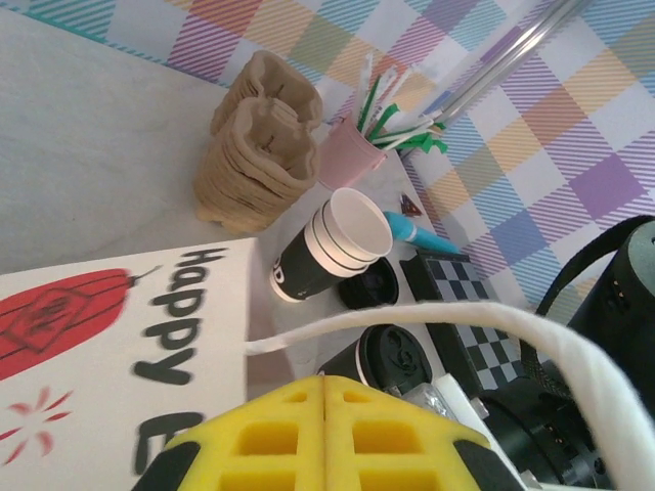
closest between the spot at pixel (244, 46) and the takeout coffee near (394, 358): The takeout coffee near (394, 358).
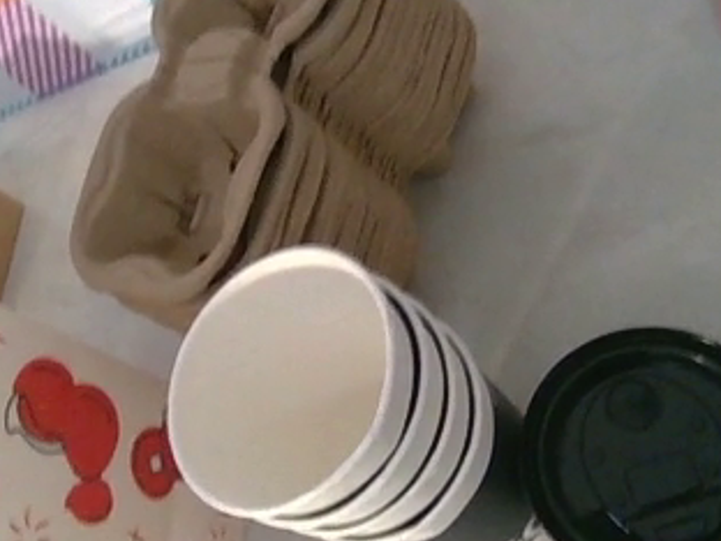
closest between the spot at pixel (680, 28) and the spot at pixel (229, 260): The spot at pixel (229, 260).
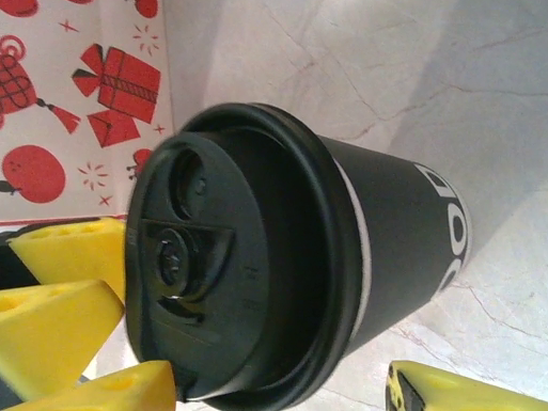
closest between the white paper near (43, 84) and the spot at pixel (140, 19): The white paper near (43, 84).
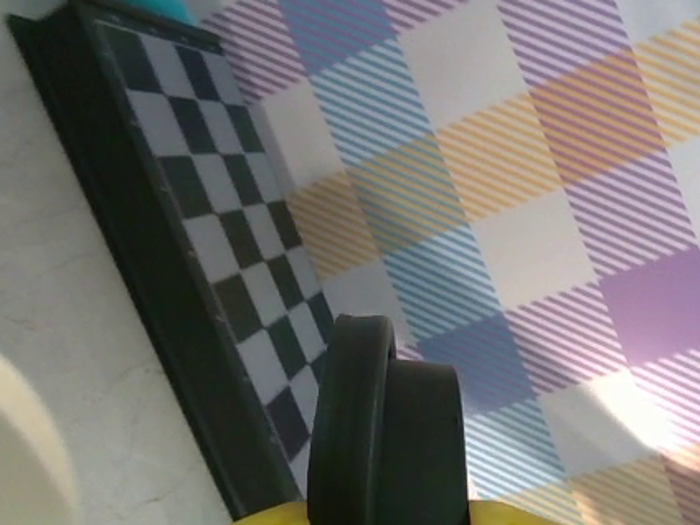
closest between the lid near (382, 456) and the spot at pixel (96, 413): The lid near (382, 456).
